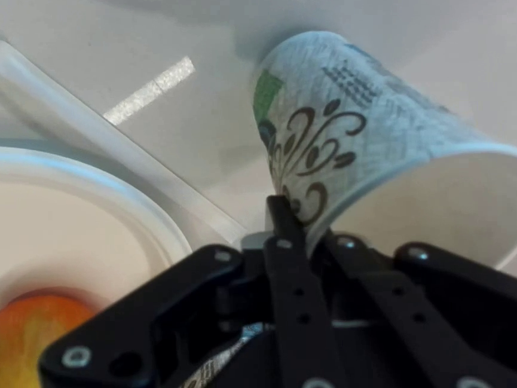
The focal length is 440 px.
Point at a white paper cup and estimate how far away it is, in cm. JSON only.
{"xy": [389, 174], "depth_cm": 11.9}
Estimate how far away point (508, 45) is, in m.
0.242
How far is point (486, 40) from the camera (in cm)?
23.7
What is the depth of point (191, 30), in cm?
20.6
